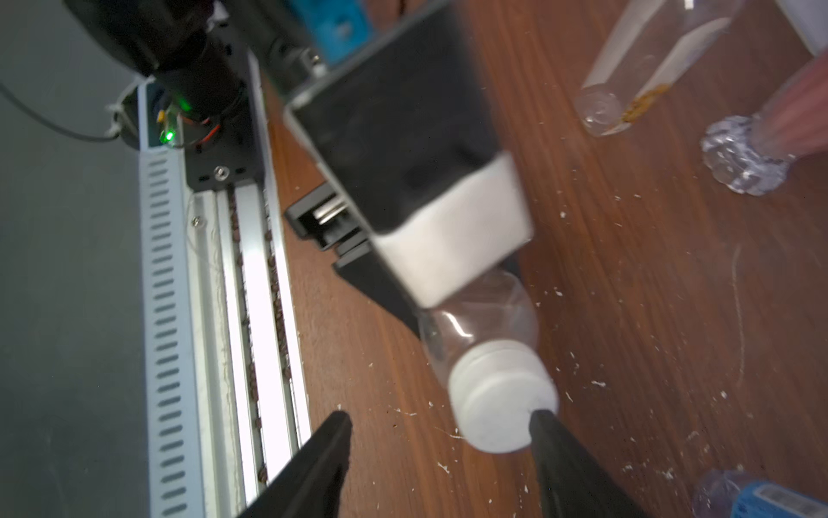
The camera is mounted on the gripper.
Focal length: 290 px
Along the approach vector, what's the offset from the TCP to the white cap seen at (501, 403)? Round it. 1 cm
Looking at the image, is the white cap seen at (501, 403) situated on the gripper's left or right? right
